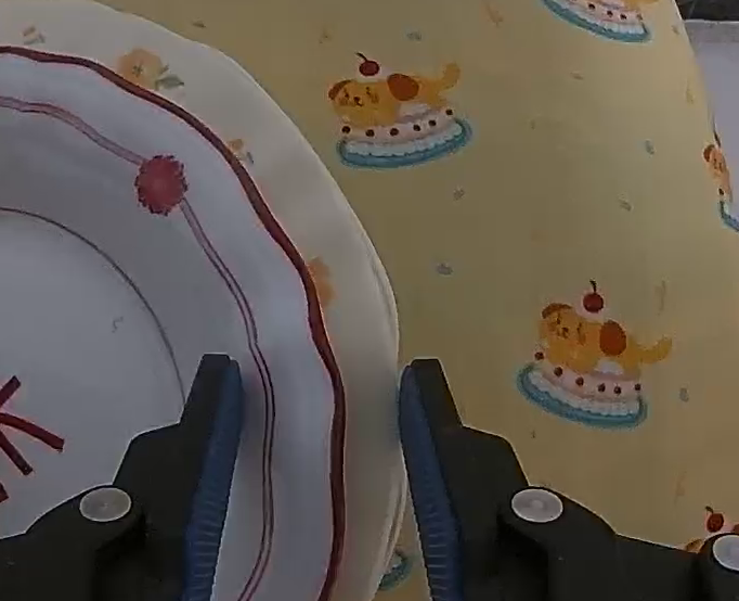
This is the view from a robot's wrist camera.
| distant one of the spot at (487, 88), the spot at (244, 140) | spot at (487, 88) |
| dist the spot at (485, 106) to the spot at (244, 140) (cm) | 8 |
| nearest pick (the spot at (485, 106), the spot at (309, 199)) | spot at (309, 199) |
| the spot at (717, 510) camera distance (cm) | 17 |
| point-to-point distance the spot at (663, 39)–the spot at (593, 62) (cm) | 3 |
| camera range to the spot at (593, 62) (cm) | 19 |
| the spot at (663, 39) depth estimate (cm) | 19 |
